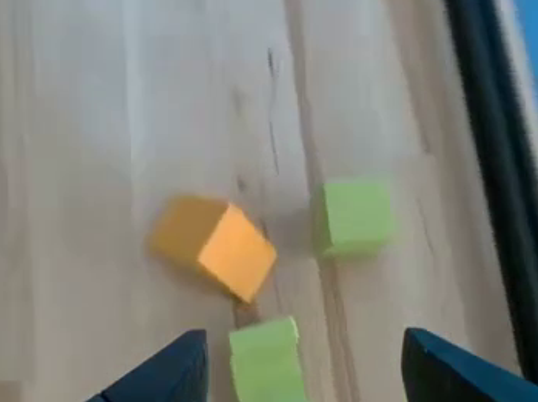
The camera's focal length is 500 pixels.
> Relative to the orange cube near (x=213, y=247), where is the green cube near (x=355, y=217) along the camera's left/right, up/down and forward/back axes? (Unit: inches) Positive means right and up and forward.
2.5, 0.5, 0.4
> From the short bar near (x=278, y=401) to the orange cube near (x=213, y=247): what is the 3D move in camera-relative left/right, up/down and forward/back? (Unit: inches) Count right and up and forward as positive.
-1.1, 2.7, -0.3
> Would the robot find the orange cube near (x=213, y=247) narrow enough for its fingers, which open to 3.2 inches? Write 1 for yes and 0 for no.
1
